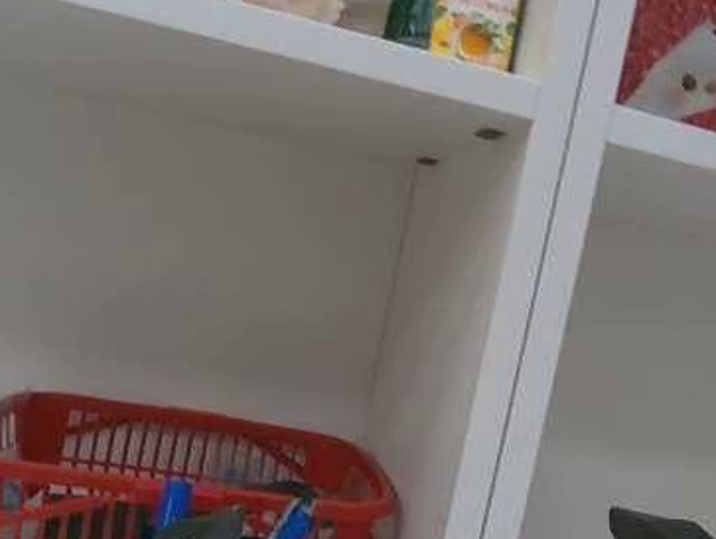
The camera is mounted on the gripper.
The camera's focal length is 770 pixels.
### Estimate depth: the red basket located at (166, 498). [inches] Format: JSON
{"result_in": 13.8}

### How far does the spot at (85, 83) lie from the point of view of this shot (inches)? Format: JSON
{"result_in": 20.3}

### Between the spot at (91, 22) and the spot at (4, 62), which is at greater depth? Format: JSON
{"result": "spot at (4, 62)"}

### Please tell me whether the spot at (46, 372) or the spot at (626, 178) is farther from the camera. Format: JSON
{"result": "spot at (46, 372)"}

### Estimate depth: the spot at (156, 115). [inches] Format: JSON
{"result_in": 22.4}

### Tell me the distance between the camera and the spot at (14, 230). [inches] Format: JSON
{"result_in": 21.9}

